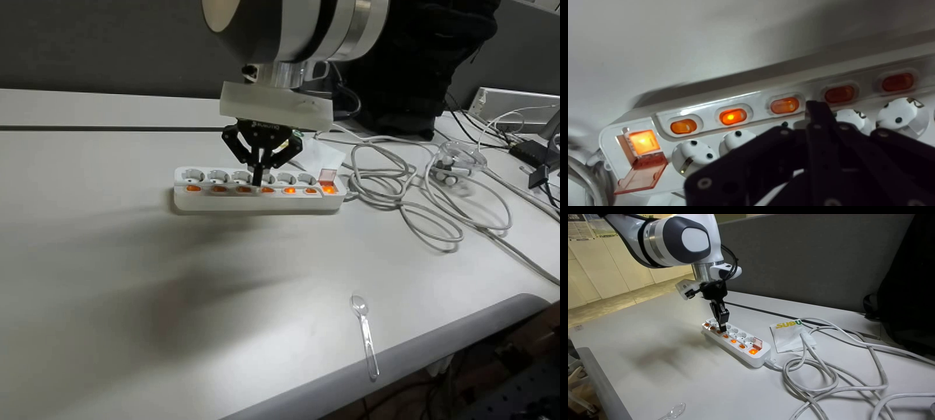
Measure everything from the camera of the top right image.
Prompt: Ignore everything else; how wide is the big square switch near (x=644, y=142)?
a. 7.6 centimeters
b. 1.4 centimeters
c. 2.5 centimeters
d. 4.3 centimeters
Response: c

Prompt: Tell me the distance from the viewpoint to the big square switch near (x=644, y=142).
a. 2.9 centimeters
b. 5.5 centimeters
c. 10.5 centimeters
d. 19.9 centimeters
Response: d

